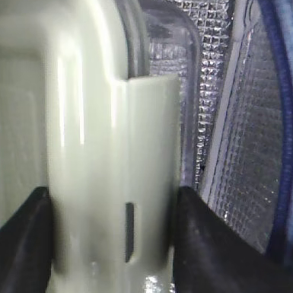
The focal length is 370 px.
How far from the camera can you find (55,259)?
10.8 centimetres

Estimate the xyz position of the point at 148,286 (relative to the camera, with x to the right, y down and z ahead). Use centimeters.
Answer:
(0.0, 3.9, 10.5)

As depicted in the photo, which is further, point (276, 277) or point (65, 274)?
point (65, 274)

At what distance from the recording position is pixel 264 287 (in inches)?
2.77

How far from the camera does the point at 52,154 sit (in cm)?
10.0

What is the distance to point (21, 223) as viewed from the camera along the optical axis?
90 mm

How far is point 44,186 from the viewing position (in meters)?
0.114

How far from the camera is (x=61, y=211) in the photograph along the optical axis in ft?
0.331

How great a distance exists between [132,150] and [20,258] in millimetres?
35

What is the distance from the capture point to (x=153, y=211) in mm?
100

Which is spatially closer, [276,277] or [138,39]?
[276,277]

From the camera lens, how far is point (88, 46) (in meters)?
0.088

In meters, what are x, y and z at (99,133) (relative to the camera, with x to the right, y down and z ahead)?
(-0.011, -0.003, 0.091)

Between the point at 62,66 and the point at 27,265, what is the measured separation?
0.047 metres

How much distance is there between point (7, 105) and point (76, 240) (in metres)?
0.054

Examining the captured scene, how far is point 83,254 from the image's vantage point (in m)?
0.100

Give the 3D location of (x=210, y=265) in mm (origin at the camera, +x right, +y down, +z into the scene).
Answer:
(13, 24, 80)

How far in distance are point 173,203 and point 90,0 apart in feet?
0.193

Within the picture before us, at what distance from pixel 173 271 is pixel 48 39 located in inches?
3.00

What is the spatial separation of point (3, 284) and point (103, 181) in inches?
1.37

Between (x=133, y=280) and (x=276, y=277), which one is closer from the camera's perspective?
(x=276, y=277)
